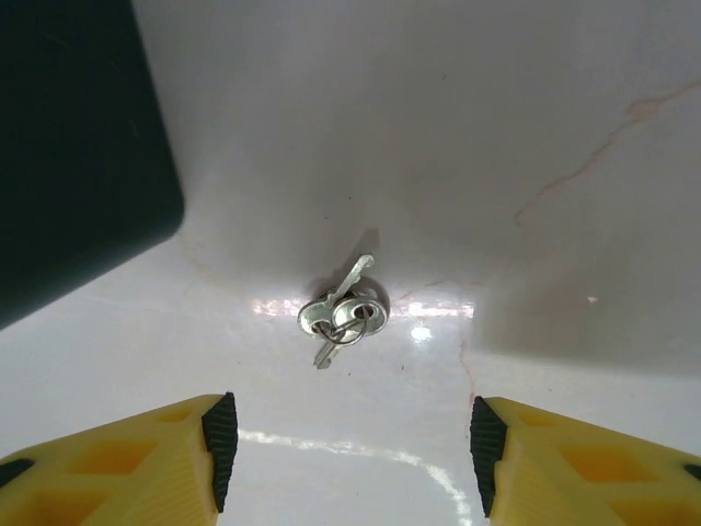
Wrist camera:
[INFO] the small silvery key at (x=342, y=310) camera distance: 0.11 m
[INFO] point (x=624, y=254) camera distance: 0.09 m
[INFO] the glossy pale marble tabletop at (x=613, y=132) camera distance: 0.08 m
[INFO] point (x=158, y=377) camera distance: 0.14 m
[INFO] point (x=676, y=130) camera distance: 0.08 m
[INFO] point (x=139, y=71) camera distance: 0.10 m
